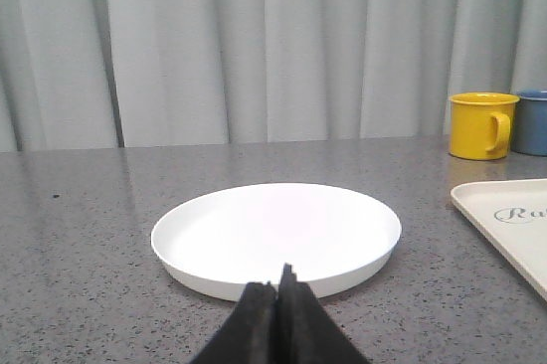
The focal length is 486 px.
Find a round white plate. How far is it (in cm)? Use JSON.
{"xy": [275, 229], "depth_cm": 40.7}
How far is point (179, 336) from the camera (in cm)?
27.3
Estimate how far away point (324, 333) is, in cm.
9.2
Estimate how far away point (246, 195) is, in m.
0.450
